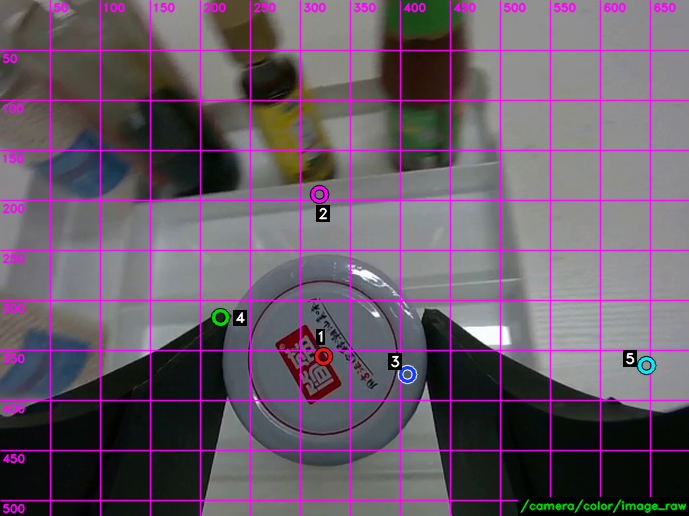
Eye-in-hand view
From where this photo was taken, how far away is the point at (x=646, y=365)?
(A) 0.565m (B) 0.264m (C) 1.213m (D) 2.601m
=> B
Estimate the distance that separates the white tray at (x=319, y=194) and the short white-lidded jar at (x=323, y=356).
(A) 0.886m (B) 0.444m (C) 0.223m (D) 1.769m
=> C
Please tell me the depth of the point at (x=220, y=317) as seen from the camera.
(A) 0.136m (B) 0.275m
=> A
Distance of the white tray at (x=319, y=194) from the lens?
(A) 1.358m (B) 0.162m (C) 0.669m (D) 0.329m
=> D
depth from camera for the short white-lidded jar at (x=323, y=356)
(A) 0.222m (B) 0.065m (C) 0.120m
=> C
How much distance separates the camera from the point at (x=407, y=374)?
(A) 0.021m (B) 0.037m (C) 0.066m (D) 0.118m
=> D
